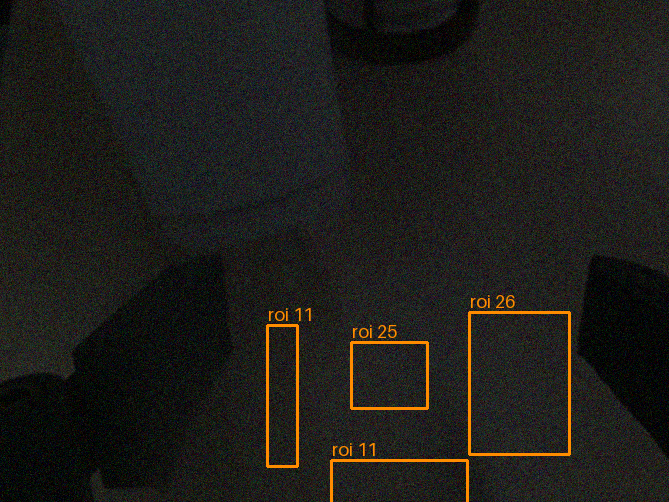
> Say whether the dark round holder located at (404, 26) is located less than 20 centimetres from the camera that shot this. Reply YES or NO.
NO
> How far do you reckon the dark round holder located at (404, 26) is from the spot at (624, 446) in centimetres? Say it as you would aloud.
Twenty-four centimetres
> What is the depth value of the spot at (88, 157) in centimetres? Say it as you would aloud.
Twenty-six centimetres
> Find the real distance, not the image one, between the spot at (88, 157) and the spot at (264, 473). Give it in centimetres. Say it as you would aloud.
Nineteen centimetres
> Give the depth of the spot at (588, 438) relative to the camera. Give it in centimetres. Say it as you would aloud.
Sixteen centimetres
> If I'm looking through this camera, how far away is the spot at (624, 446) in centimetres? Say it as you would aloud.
Sixteen centimetres
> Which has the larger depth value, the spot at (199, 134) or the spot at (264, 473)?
The spot at (264, 473)
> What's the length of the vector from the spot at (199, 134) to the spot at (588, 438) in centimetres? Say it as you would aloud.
Seventeen centimetres
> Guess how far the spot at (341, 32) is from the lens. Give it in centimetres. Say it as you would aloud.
Twenty-eight centimetres
